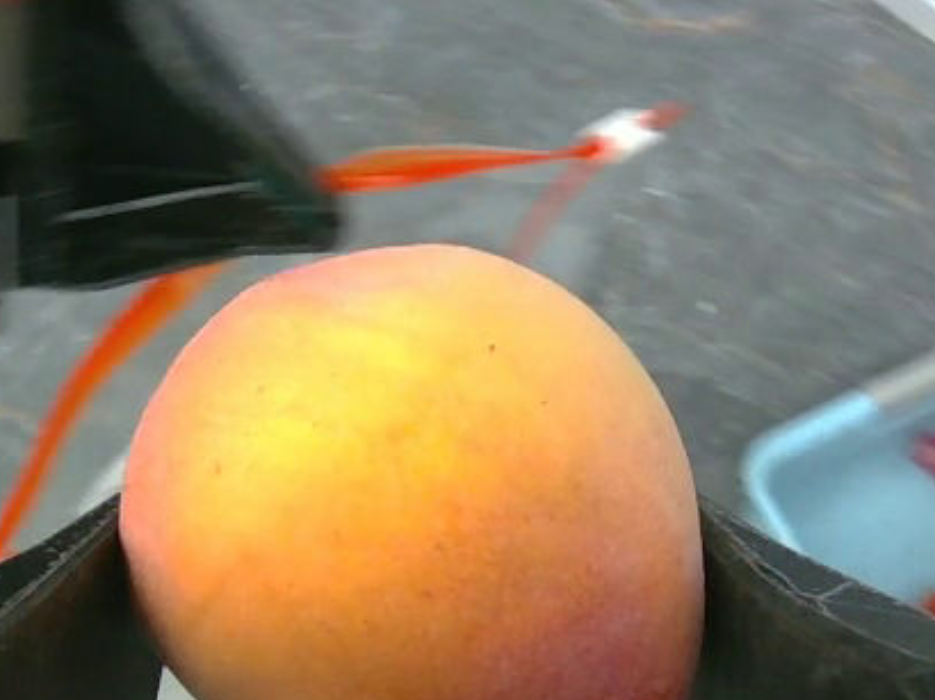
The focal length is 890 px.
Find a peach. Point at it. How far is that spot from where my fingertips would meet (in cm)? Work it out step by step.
Where the fingertips would meet: at (410, 486), depth ≈ 14.9 cm
Peach: at (411, 498), depth ≈ 9.4 cm
Forward = object depth - fingertip depth = 9.4 - 14.9 = -5.5 cm
Right of the fingertips ≈ 0.1 cm
Down from the fingertips ≈ -0.5 cm
Straight-line distance = sqrt(forward^2 + right^2 + down^2) = sqrt((-5.5)^2 + 0.1^2 + (-0.5)^2) = 5.5 cm
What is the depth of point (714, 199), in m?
0.518
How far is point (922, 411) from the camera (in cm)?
41.4
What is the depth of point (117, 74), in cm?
17.9
